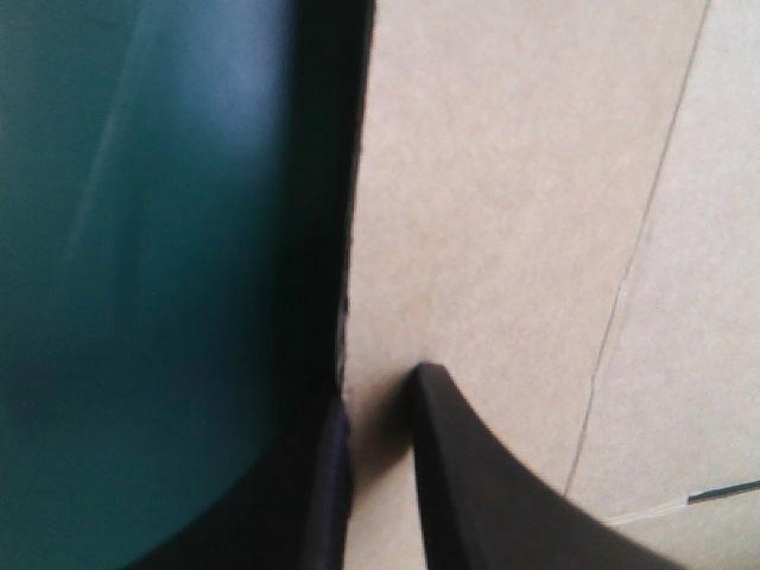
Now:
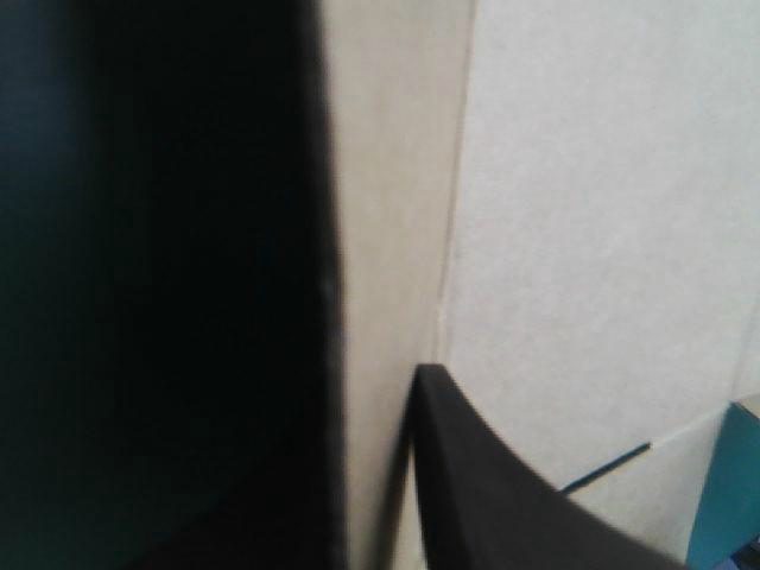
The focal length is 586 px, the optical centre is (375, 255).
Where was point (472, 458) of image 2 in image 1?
on the gripper
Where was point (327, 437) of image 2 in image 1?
on the gripper
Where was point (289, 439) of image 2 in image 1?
on the gripper
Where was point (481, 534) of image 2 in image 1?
on the gripper
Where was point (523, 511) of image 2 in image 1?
on the gripper
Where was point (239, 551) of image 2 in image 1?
on the gripper
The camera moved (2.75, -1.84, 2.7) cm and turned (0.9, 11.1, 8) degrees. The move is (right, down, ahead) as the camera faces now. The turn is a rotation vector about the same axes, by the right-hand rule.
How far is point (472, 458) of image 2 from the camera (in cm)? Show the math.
Match in image 1: it moves with the camera, so can't triangulate
Depth by eye ≈ 8.2 cm
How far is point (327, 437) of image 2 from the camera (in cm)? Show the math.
Match in image 1: it moves with the camera, so can't triangulate
Depth by eye ≈ 8.9 cm
